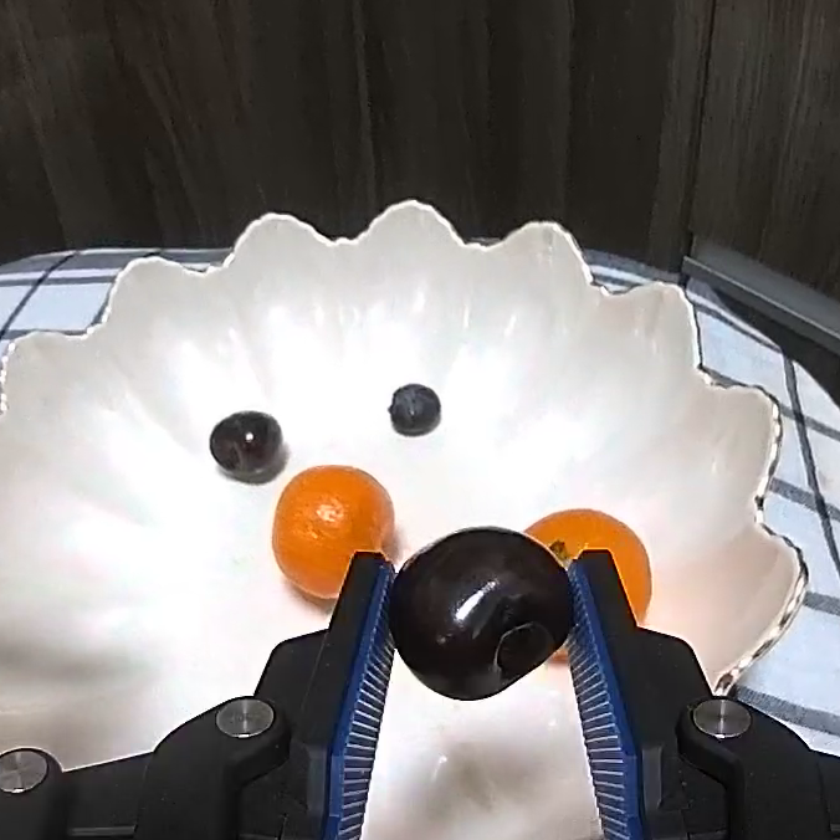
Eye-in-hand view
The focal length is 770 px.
Hooking the white scalloped bowl at <112, 595> and towing it leftward across the picture would take it which way, toward the centre or away from the centre?
away from the centre
Suppose a person claims the dark plum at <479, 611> is closer to the lens than the blueberry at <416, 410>. Is that person right or wrong?
right
